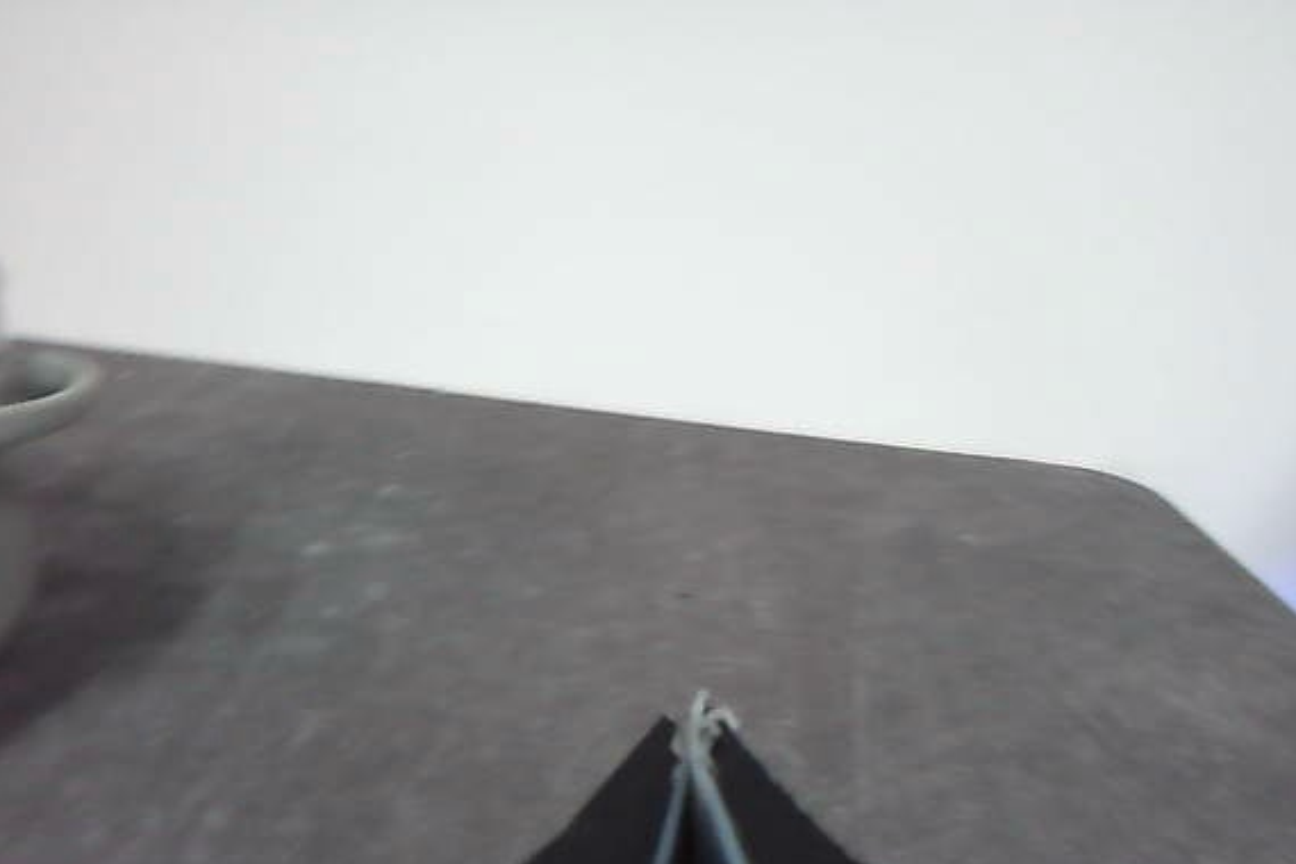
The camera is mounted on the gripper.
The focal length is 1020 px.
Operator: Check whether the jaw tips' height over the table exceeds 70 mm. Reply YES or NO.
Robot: YES.
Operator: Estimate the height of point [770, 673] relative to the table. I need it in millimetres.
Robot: 0
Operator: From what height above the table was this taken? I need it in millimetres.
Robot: 250
